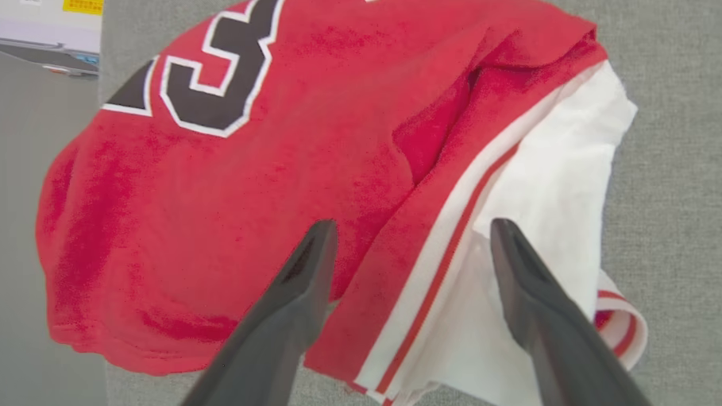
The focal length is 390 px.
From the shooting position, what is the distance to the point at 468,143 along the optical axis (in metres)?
0.134

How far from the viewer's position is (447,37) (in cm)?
13.8

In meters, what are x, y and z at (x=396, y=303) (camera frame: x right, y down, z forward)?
(0.012, 0.032, 0.124)

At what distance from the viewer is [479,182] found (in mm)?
129

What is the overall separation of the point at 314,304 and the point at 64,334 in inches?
8.40

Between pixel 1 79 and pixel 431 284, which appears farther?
pixel 1 79

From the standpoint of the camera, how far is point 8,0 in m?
0.451

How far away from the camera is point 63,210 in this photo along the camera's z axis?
0.651ft

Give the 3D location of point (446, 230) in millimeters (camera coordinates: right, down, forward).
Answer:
(28, 9, 124)

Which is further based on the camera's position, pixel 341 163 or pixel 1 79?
pixel 1 79

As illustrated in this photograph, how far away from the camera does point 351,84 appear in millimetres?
144

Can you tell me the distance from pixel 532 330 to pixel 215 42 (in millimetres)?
162

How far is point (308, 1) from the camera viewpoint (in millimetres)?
157

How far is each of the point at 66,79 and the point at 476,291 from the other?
78.8 centimetres

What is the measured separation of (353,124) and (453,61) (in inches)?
1.55

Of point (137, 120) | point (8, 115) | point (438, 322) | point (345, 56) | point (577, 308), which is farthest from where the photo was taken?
point (8, 115)

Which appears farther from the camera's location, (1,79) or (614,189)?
(1,79)

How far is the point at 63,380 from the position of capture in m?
0.645

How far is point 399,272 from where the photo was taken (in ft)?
0.409

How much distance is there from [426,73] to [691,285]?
0.149m

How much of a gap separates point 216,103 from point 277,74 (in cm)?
2.9

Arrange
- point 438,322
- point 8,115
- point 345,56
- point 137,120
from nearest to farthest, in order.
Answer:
point 438,322
point 345,56
point 137,120
point 8,115

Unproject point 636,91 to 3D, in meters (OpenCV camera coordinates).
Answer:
(0.122, -0.050, 0.159)
